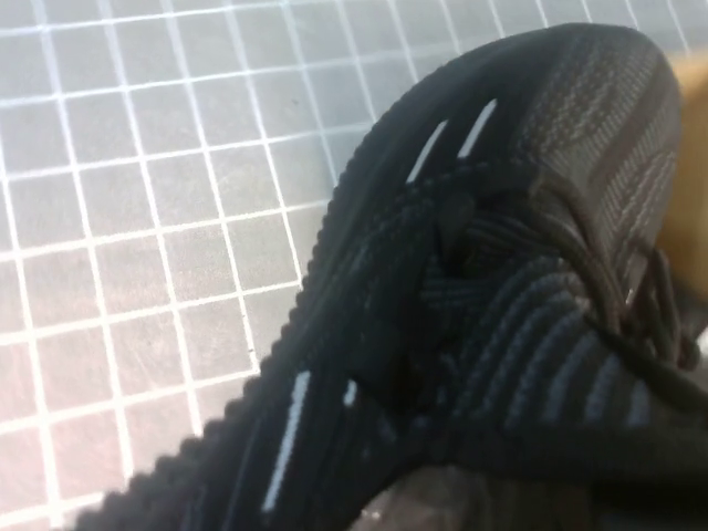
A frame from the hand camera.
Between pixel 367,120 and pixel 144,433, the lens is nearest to pixel 144,433.
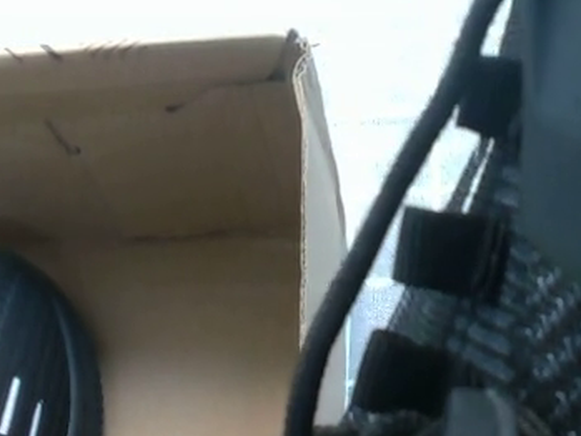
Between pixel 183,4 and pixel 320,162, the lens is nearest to pixel 320,162.
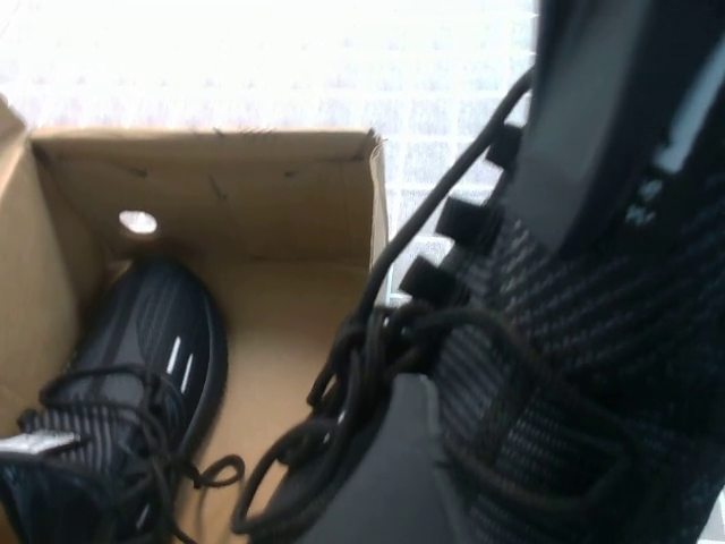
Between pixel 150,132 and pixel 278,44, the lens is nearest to pixel 150,132.
